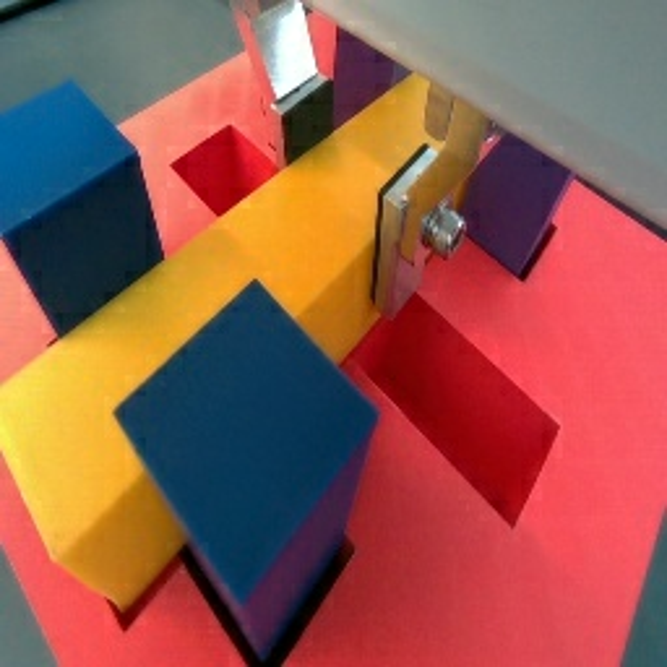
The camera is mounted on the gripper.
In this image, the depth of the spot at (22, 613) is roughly 5.7 in.
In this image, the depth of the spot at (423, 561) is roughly 4.3 in.
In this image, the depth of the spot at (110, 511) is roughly 3.0 in.
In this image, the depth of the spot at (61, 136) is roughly 3.5 in.
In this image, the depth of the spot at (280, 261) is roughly 4.3 in.
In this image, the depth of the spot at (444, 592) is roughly 4.2 in.
